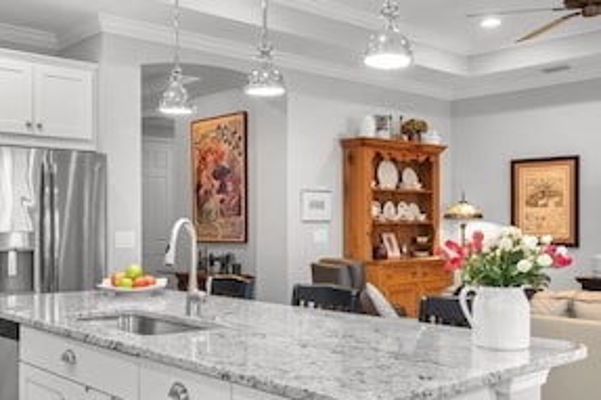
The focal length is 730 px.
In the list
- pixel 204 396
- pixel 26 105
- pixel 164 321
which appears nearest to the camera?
pixel 204 396

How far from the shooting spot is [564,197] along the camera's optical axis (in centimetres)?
752

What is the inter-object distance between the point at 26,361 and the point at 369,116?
4.84 meters

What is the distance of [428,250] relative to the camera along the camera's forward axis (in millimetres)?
7693

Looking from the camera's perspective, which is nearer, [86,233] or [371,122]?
[86,233]

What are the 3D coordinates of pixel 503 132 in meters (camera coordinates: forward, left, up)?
(8.01, -2.15, 0.70)

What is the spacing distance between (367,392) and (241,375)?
0.34 metres

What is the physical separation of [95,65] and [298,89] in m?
2.07

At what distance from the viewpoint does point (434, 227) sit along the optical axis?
7703 millimetres

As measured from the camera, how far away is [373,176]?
7.14 metres

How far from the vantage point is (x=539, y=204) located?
767 cm

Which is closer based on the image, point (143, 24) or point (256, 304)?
point (256, 304)

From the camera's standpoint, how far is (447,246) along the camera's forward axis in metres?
2.26

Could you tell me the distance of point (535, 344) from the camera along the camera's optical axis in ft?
7.51

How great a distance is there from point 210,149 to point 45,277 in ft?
9.60

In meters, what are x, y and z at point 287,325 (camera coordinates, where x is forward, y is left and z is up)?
(2.69, 0.05, -0.47)

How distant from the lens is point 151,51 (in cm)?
544

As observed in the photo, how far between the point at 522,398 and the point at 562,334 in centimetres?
190

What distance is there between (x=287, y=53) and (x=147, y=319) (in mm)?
3774

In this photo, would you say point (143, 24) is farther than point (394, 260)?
No

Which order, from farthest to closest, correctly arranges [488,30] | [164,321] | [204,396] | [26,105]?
[488,30], [26,105], [164,321], [204,396]

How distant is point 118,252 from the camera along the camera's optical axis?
5.22 metres

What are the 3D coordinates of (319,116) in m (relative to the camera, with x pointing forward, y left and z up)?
(6.85, -0.16, 0.77)
